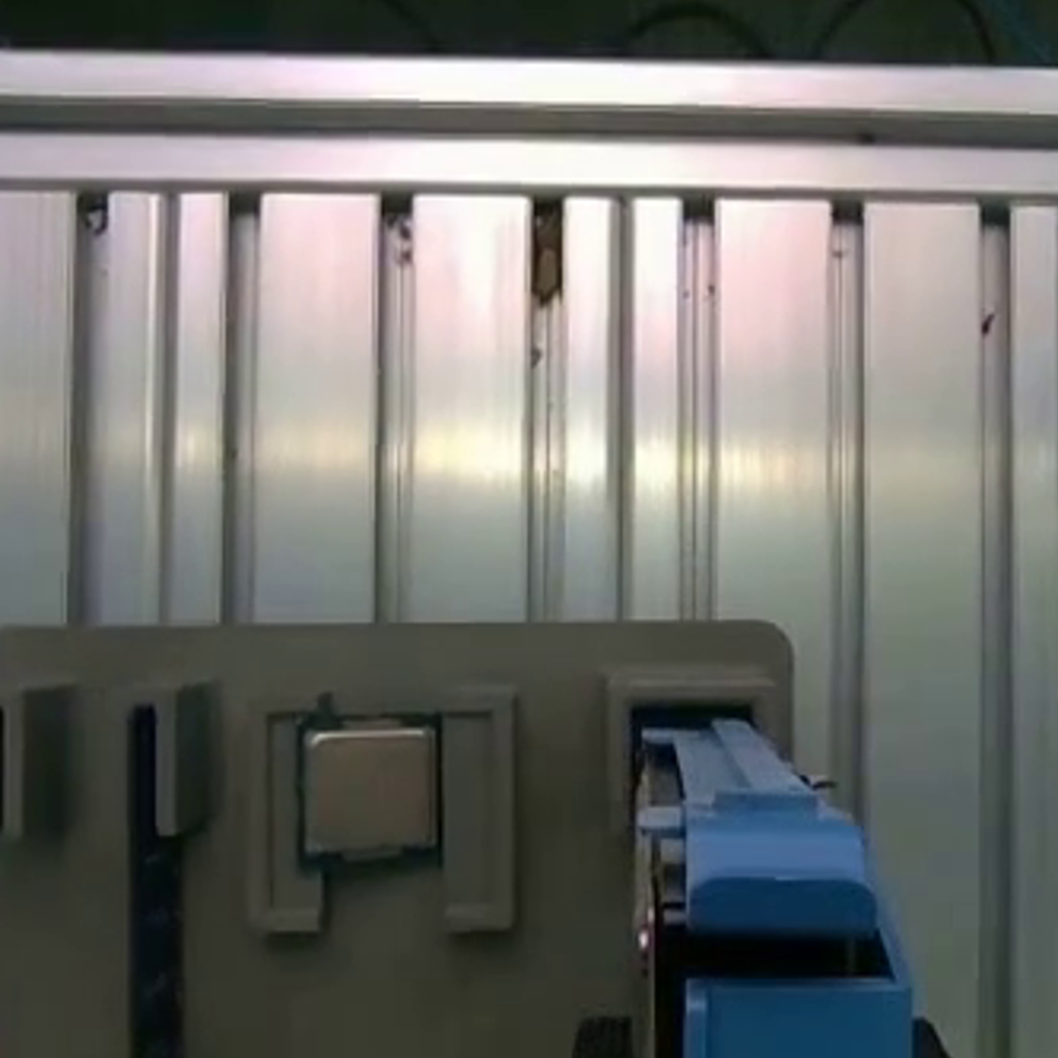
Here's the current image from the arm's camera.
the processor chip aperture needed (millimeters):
32
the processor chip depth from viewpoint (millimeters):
310
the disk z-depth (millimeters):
113
